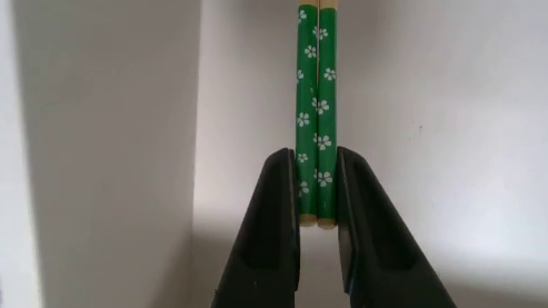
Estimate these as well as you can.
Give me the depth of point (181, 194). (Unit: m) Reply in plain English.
Looking through the camera, point (181, 194) is about 0.242 metres away.
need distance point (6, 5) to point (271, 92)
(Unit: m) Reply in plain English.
From point (6, 5) to point (271, 92) it is 0.147 metres.
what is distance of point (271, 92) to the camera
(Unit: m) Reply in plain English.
Along the camera's viewing axis, point (271, 92) is 0.238 metres out.
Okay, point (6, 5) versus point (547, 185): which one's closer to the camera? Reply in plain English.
For point (6, 5) versus point (547, 185), closer to the camera is point (6, 5).
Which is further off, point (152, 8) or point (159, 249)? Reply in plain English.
Of point (152, 8) and point (159, 249), the camera is farther from point (159, 249).
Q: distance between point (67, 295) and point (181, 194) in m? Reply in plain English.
Measured point to point, point (67, 295) and point (181, 194) are 0.098 metres apart.
